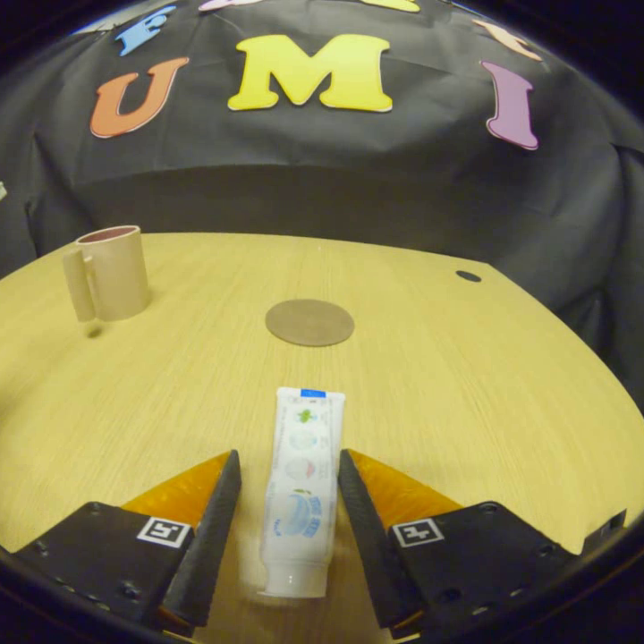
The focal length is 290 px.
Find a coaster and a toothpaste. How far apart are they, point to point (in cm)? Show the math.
Coaster: at (309, 321), depth: about 29.3 cm
Toothpaste: at (301, 487), depth: about 12.7 cm
Offset in the image plane: about 10.2 cm
Depth offset = 29.3 - 12.7 = 16.6 cm
Distance = sqrt(offset in the image plane^2 + depth offset^2) = sqrt(10.2^2 + 16.6^2) = 19.5 cm
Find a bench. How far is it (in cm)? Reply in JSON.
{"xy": [96, 402], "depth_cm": 17.4}
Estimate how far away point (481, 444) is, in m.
0.157
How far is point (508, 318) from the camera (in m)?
0.330
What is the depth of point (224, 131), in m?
0.457
